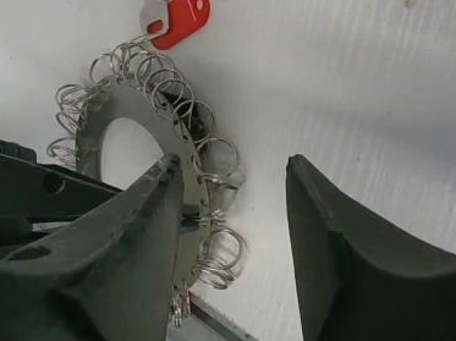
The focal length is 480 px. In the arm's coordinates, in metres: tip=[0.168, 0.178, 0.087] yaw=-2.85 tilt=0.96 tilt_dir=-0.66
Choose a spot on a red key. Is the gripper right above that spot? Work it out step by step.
Red key: pixel (190, 9)
Where the gripper would land: (344, 128)
Error right in the picture ≈ -0.091 m
Error up in the picture ≈ 0.053 m
Picture right, in the arm's axes = (cos(yaw), sin(yaw)) = (cos(-2.85), sin(-2.85)) = (-0.958, -0.287)
Picture up, in the arm's axes = (-sin(yaw), cos(yaw)) = (0.287, -0.958)
Move = error right × picture right + error up × picture up = -0.091 × (-0.958, -0.287) + 0.053 × (0.287, -0.958) = (0.102, -0.025) m
New position = tip + move = (0.168, 0.178) + (0.102, -0.025) = (0.270, 0.153) m
Length of the move = √(0.102² + (-0.025)²) = 0.105 m
Lined up (within 0.02 m)? 0.105 ≥ 0.02, so no
